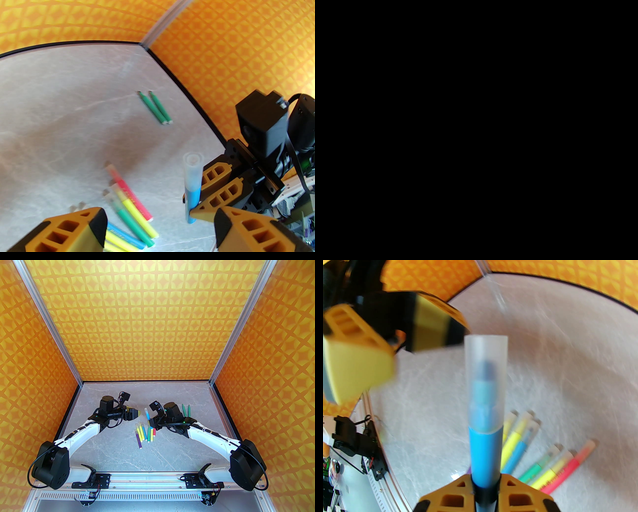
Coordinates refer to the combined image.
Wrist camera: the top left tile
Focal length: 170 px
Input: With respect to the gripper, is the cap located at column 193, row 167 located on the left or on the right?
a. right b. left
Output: a
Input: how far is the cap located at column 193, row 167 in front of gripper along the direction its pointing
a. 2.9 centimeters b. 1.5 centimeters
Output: a
